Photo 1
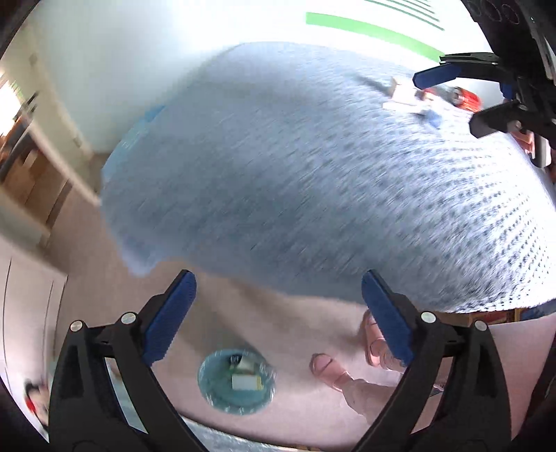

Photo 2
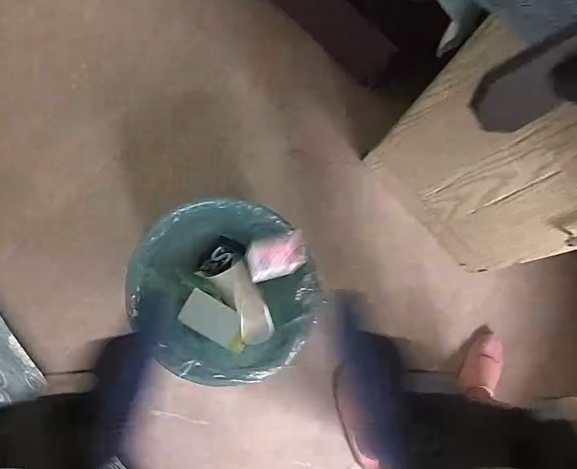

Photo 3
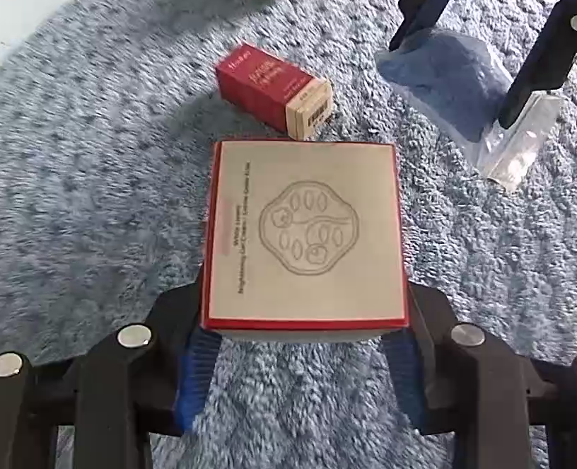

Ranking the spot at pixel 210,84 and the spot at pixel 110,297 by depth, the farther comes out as the spot at pixel 210,84.
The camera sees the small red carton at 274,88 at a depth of 24 centimeters.
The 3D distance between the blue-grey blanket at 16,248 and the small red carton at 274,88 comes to 18 centimeters.
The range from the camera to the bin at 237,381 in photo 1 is 61 centimeters.
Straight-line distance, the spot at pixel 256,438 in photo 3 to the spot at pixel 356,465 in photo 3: 5 centimeters.
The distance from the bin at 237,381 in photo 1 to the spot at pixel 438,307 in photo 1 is 75 centimeters.
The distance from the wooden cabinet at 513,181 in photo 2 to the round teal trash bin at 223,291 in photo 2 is 48 centimeters.
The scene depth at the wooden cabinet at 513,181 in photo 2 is 55 centimeters.
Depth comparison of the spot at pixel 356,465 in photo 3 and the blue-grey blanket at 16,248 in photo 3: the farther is the blue-grey blanket at 16,248 in photo 3.
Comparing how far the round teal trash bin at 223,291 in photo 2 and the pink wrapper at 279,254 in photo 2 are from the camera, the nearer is the pink wrapper.
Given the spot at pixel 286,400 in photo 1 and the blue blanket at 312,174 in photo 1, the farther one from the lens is the spot at pixel 286,400 in photo 1.
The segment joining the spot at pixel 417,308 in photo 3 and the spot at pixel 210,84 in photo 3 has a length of 24 centimeters.
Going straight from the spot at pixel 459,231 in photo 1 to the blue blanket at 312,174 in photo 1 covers 22 centimeters.
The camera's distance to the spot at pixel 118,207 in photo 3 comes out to 24 centimeters.
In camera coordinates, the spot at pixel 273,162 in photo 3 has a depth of 8 centimeters.
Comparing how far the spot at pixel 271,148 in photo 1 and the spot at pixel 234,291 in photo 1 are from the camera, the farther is the spot at pixel 234,291 in photo 1.
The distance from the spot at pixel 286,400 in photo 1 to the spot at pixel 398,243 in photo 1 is 87 centimeters.
